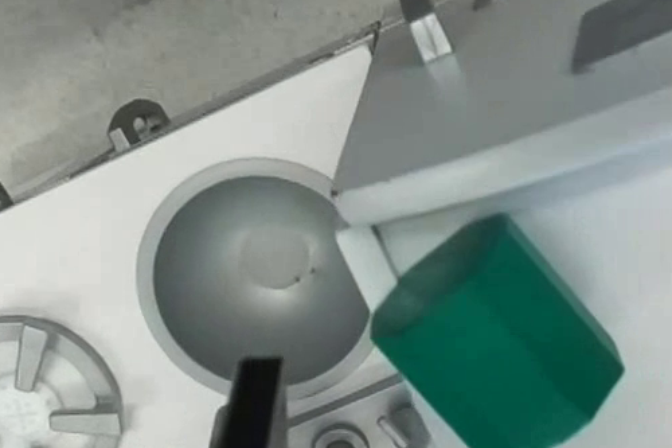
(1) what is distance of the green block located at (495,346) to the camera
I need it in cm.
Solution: The depth is 19.7 cm.
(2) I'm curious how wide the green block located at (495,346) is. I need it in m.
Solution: About 0.050 m.
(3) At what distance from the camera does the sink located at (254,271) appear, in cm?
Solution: Around 65.3 cm.
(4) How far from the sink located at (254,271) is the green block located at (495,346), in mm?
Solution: It's about 469 mm.
